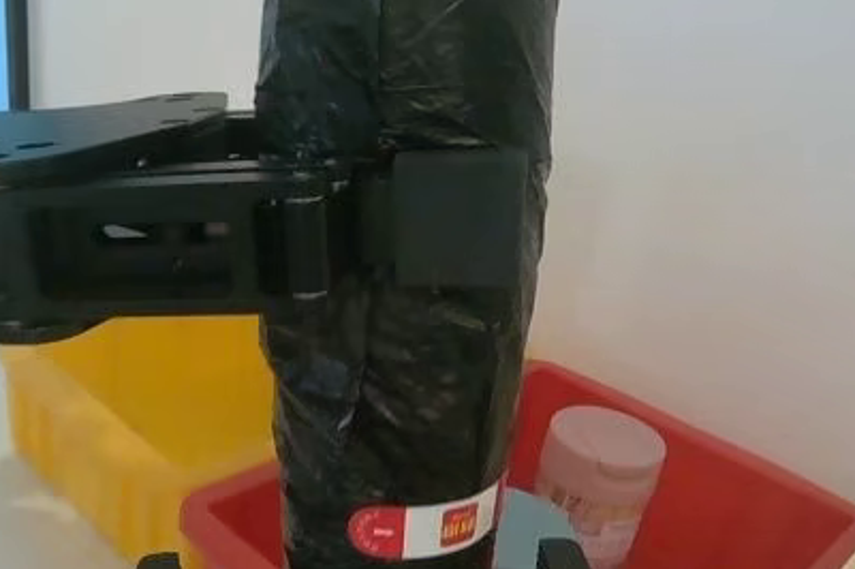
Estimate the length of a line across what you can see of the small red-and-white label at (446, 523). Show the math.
True span ≈ 2.6 cm
Opposite edges: (351, 542), (498, 514)
Span in pixels = sqrt((498 - 351)^2 + (542 - 514)^2) = 150 px
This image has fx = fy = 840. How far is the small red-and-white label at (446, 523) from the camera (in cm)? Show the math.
Distance = focal length * true span / span in pixels = 840 * 2.6 / 150 = 14.6 cm
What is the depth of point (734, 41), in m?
0.40
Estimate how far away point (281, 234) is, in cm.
10.9
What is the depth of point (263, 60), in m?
0.12
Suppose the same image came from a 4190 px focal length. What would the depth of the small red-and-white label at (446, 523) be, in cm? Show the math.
Distance = focal length * true span / span in pixels = 4190 * 2.6 / 150 = 72.6 cm
